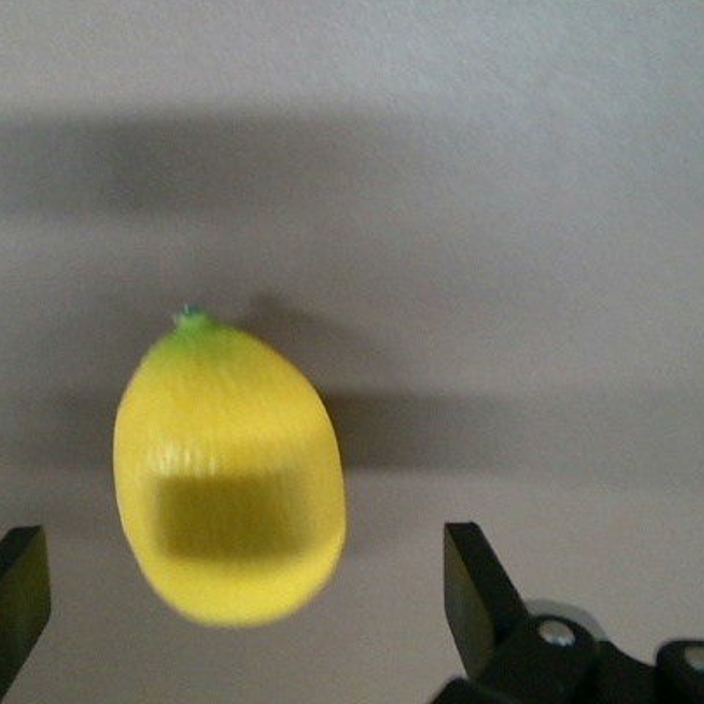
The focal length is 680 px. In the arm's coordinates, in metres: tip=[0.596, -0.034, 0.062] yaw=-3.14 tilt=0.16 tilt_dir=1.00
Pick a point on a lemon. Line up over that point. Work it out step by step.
Lemon: at (230, 474)
Where the gripper would land: (247, 533)
Offset right in the picture ≈ -0.004 m
Offset up in the picture ≈ 0.015 m
Picture right, in the arm's axes = (cos(yaw), sin(yaw)) = (cos(-3.14), sin(-3.14)) = (-1.000, -0.002)
Picture up, in the arm's axes = (-sin(yaw), cos(yaw)) = (0.002, -1.000)
Move = offset right × picture right + offset up × picture up = -0.004 × (-1.000, -0.002) + 0.015 × (0.002, -1.000) = (0.004, -0.015) m
New position = tip + move = (0.596, -0.034) + (0.004, -0.015) = (0.600, -0.049) m
Length of the move = √(0.004² + (-0.015)²) = 0.016 m
Lined up already (within 0.02 m)? 0.016 < 0.02, so yes
